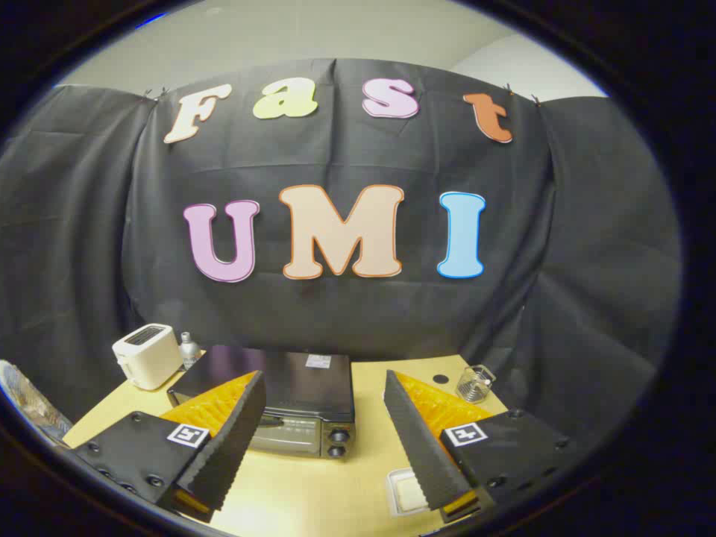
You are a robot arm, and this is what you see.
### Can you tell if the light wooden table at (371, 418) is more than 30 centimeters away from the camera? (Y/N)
Y

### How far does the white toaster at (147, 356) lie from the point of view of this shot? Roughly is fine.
44 centimeters

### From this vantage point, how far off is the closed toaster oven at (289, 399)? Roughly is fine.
34 centimeters

